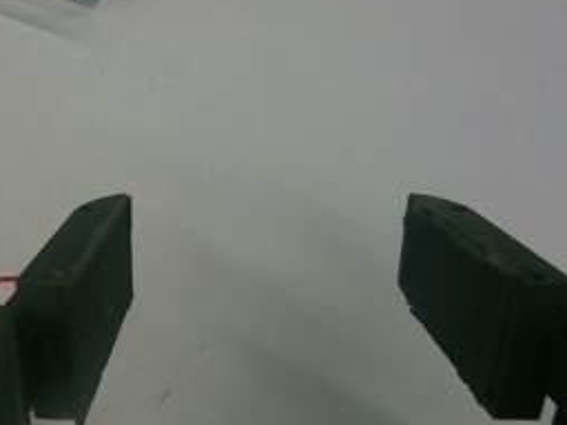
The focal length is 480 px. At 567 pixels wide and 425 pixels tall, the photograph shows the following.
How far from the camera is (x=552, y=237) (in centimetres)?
17.7

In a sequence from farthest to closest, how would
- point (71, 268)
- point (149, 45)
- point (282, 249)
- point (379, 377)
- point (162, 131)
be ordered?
point (149, 45) → point (162, 131) → point (282, 249) → point (379, 377) → point (71, 268)

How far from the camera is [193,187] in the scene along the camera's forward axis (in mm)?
184

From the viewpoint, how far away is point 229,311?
0.527ft

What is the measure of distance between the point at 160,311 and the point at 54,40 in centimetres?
15.4

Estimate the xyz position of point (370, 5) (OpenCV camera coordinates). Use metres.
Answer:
(0.042, -0.101, 0.237)

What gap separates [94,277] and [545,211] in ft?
0.534

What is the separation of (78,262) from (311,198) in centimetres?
12.0

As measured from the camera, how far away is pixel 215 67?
0.709 feet

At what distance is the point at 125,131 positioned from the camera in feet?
0.648

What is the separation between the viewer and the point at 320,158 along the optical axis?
0.629 ft

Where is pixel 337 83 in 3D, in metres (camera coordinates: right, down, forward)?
(0.023, -0.056, 0.212)

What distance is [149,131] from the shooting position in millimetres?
197

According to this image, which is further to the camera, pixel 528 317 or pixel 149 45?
pixel 149 45

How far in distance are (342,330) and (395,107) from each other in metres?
0.098

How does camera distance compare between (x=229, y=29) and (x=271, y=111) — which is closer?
(x=271, y=111)

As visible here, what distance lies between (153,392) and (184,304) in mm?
30

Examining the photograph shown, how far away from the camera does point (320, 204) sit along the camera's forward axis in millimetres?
181

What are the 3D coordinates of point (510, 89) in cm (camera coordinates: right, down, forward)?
(9.3, -5.1, 21.1)

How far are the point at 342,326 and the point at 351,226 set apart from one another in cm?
3.7

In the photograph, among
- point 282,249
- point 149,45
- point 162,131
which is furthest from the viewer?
point 149,45

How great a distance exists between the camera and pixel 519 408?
7.6 cm

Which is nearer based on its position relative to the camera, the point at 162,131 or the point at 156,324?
the point at 156,324
